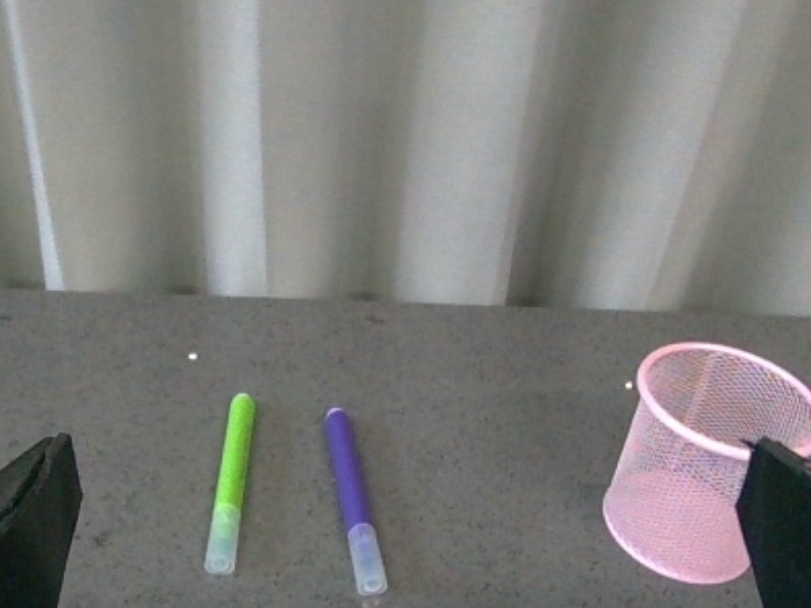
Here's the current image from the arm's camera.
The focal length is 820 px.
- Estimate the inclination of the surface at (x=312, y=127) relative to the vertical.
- around 4 deg
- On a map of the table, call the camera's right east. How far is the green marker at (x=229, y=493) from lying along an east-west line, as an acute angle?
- around 87 deg
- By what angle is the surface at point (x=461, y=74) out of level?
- around 86 deg
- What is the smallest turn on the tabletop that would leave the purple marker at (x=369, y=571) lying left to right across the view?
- around 77 deg
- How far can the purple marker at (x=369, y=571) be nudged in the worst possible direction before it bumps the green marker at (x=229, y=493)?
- around 1.7 in
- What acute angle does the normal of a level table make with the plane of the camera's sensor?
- around 31 deg
